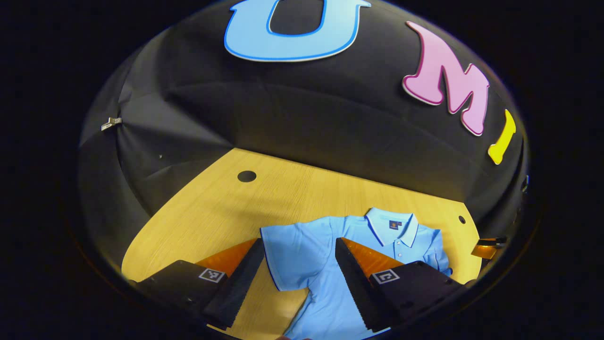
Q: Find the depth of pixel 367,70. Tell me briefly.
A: The z-distance from the camera to pixel 367,70 is 20.8 centimeters.
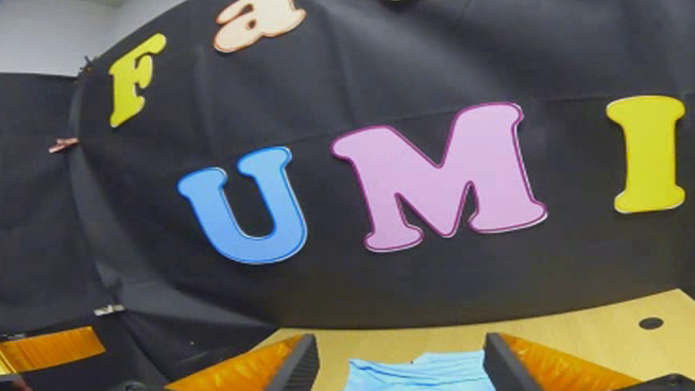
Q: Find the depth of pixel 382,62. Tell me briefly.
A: The z-distance from the camera to pixel 382,62 is 53.3 centimeters.
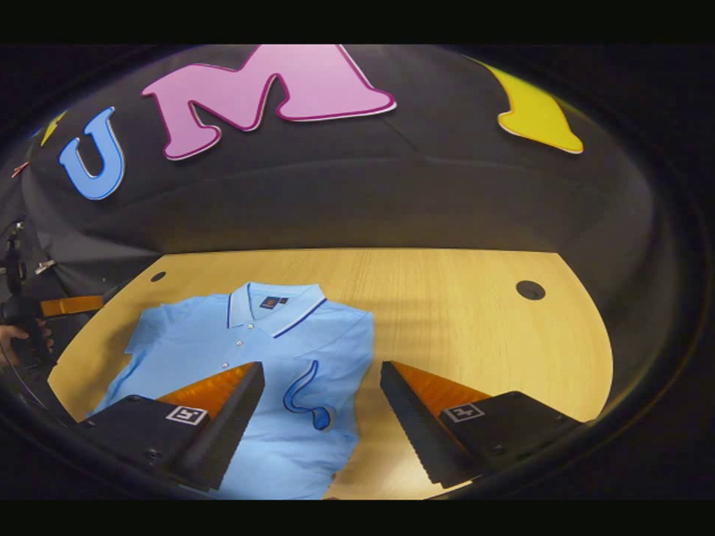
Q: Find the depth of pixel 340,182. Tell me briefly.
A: The z-distance from the camera to pixel 340,182 is 33.7 centimeters.
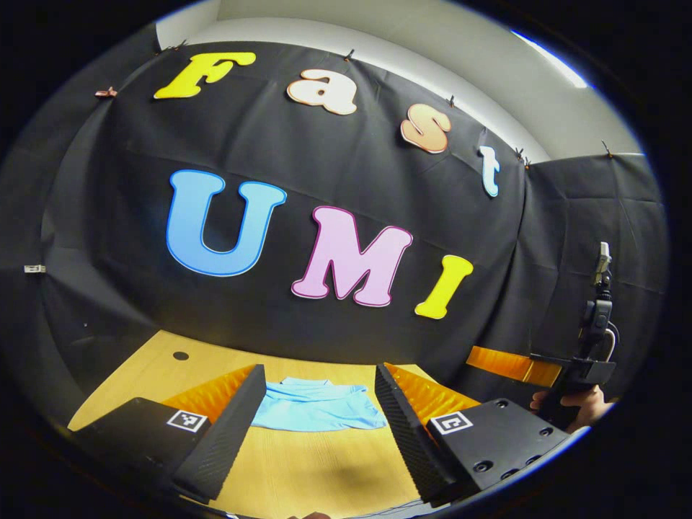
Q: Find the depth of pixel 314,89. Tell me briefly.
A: The z-distance from the camera to pixel 314,89 is 56.5 centimeters.
